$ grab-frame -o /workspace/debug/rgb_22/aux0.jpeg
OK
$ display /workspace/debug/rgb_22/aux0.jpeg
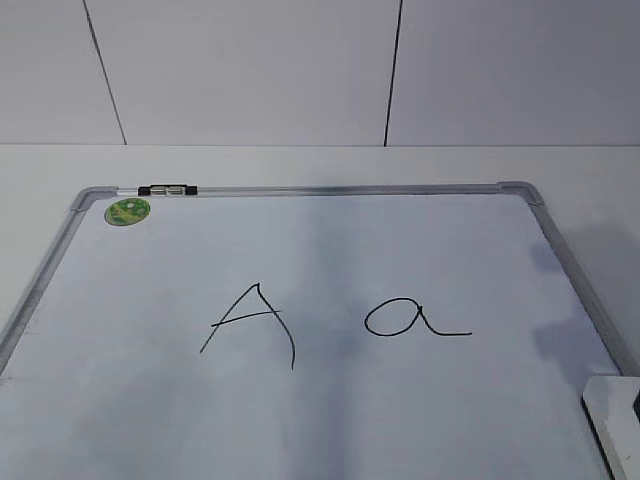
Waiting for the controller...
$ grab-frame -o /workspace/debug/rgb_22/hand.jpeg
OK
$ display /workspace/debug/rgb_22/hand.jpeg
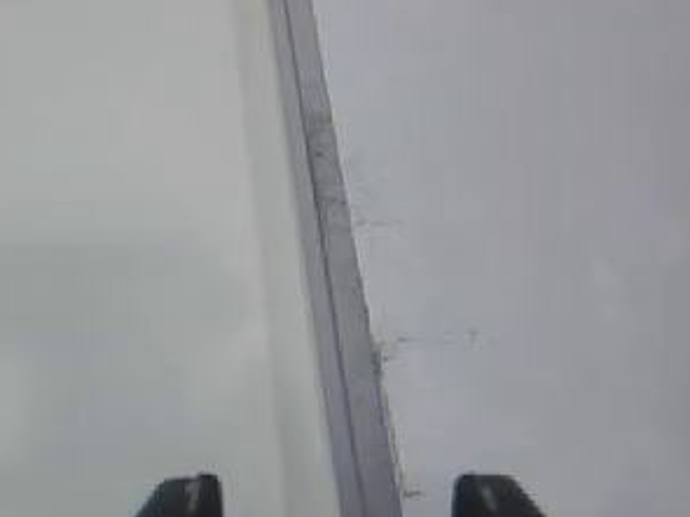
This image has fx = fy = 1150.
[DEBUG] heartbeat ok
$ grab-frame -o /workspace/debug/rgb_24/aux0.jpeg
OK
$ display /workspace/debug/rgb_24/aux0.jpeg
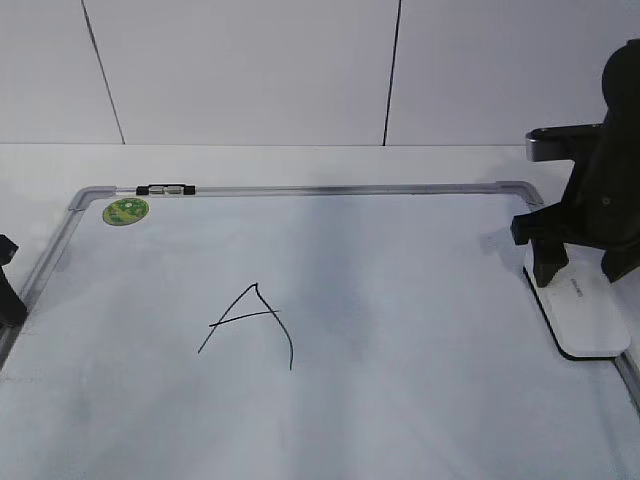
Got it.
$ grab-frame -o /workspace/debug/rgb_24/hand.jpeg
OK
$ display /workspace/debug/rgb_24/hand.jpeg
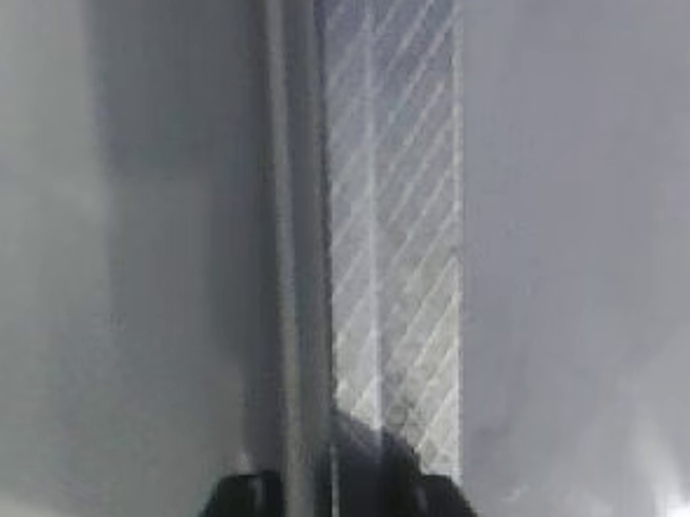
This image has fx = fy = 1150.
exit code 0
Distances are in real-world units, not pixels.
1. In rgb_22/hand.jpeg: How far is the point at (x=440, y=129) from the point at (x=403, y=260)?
6.2 centimeters
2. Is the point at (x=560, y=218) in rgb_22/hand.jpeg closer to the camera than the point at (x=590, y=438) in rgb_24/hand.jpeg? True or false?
false
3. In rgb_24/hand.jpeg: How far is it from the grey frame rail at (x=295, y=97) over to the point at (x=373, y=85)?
0.8 centimeters
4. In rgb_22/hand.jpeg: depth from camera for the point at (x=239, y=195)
41.0 centimeters
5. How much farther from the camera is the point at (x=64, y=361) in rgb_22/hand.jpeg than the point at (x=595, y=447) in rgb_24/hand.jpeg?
22.9 centimeters
